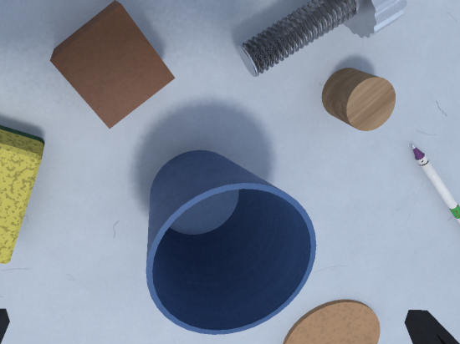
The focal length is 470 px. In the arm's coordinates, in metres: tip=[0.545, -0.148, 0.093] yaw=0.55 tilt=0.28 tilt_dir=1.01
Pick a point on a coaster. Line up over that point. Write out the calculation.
Coaster: pixel (330, 342)
Spot straight below the gripper: (133, 120)
Offset right in the image ≈ 0.153 m
Offset up in the image ≈ -0.203 m
Image right, in the arm's axes = (cos(yaw), sin(yaw)) = (cos(0.55), sin(0.55)) = (0.853, 0.523)
Image up, in the arm's axes = (-sin(yaw), cos(yaw)) = (-0.523, 0.853)
Move = offset right * image right + offset up * image up = 0.153 * (0.853, 0.523) + (-0.203) * (-0.523, 0.853) = (0.237, -0.093) m
New position = tip + move = (0.545, -0.148) + (0.237, -0.093) = (0.782, -0.241) m
Length of the move = sqrt(0.237^2 + (-0.093)^2) = 0.255 m
Lined up already (within 0.02 m)? 0.255 >= 0.02, so no
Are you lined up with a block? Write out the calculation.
Block: pixel (111, 64)
Spot straight below the gripper: (133, 120)
Offset right in the image ≈ -0.011 m
Offset up in the image ≈ 0.039 m
Image right, in the arm's axes = (cos(yaw), sin(yaw)) = (cos(0.55), sin(0.55)) = (0.853, 0.523)
Image up, in the arm's axes = (-sin(yaw), cos(yaw)) = (-0.523, 0.853)
Move = offset right * image right + offset up * image up = -0.011 * (0.853, 0.523) + 0.039 * (-0.523, 0.853) = (-0.030, 0.028) m
New position = tip + move = (0.545, -0.148) + (-0.030, 0.028) = (0.515, -0.120) m
Length of the move = sqrt((-0.030)^2 + 0.028^2) = 0.041 m
Lined up (within 0.02 m)? 0.041 >= 0.02, so no
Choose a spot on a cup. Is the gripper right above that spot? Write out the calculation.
Cup: pixel (223, 245)
Spot straight below the gripper: (133, 120)
Offset right in the image ≈ 0.051 m
Offset up in the image ≈ -0.081 m
Image right, in the arm's axes = (cos(yaw), sin(yaw)) = (cos(0.55), sin(0.55)) = (0.853, 0.523)
Image up, in the arm's axes = (-sin(yaw), cos(yaw)) = (-0.523, 0.853)
Move = offset right * image right + offset up * image up = 0.051 * (0.853, 0.523) + (-0.081) * (-0.523, 0.853) = (0.086, -0.042) m
New position = tip + move = (0.545, -0.148) + (0.086, -0.042) = (0.631, -0.190) m
Length of the move = sqrt(0.086^2 + (-0.042)^2) = 0.096 m
Lined up (within 0.02 m)? 0.096 >= 0.02, so no
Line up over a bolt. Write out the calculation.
Bolt: pixel (314, 26)
Spot straight below the gripper: (133, 120)
Offset right in the image ≈ 0.095 m
Offset up in the image ≈ 0.054 m
Image right, in the arm's axes = (cos(yaw), sin(yaw)) = (cos(0.55), sin(0.55)) = (0.853, 0.523)
Image up, in the arm's axes = (-sin(yaw), cos(yaw)) = (-0.523, 0.853)
Move = offset right * image right + offset up * image up = 0.095 * (0.853, 0.523) + 0.054 * (-0.523, 0.853) = (0.053, 0.096) m
New position = tip + move = (0.545, -0.148) + (0.053, 0.096) = (0.598, -0.052) m
Length of the move = sqrt(0.053^2 + 0.096^2) = 0.110 m
Lined up already (within 0.02 m)? 0.110 >= 0.02, so no
